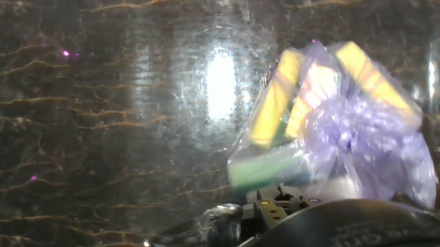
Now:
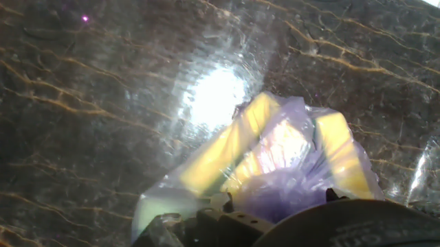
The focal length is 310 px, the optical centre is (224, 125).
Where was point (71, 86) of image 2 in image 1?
[129, 106]
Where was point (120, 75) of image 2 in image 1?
[163, 83]
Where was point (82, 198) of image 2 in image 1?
[174, 188]
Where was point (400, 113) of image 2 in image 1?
[398, 25]
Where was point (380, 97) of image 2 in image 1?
[376, 18]
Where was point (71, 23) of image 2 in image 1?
[108, 57]
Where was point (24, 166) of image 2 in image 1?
[120, 181]
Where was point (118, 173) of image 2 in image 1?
[193, 159]
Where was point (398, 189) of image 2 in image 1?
[419, 89]
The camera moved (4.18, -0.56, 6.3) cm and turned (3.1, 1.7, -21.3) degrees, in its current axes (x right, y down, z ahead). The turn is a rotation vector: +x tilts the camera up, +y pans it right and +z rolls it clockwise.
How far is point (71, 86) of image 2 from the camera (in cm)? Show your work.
In image 1: (129, 106)
Lens distortion: small
Corrected for the turn = (129, 106) rotated by (-3.1, -1.7, 21.3) degrees = (130, 87)
Parallax in x = 130 - 71 = 59 px
Pixels from centre = 130 - 224 = -94 px
Depth = (focal length * move right - pixels from centre * move ahead) / parallax = (310 * 4.18 - (-94) * 6.3) / 59 = (1295.8 - (-592.2)) / 59 = 1888 / 59 = 32.0 cm
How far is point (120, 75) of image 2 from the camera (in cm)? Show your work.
In image 1: (163, 83)
Lens distortion: small
Corrected for the turn = (163, 83) rotated by (-3.1, -1.7, 21.3) degrees = (170, 79)
Parallax in x = 170 - 120 = 50 px
Pixels from centre = 170 - 224 = -54 px
Depth = (focal length * move right - pixels from centre * move ahead) / parallax = (310 * 4.18 - (-54) * 6.3) / 50 = (1295.8 - (-340.2)) / 50 = 1636 / 50 = 32.7 cm
